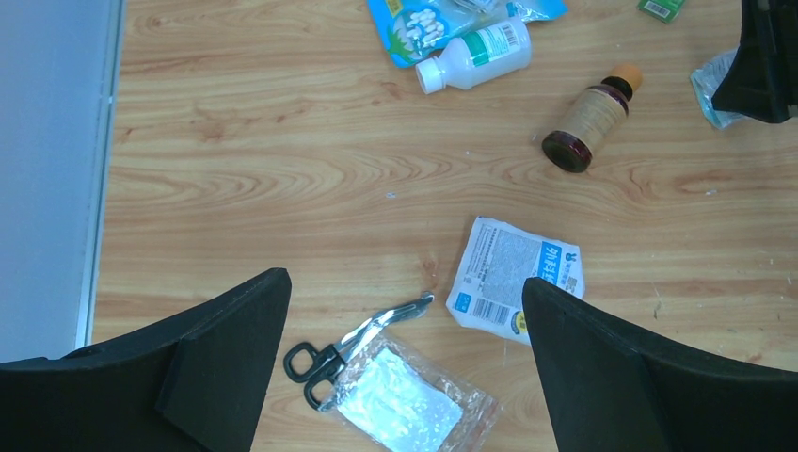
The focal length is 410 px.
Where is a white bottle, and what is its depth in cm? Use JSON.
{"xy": [491, 51], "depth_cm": 35.3}
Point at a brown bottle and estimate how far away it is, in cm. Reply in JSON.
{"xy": [597, 113], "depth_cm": 33.8}
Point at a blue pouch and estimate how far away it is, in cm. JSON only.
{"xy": [420, 24], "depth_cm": 38.8}
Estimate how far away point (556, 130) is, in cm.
34.7
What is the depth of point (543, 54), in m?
0.40
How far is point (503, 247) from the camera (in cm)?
35.0
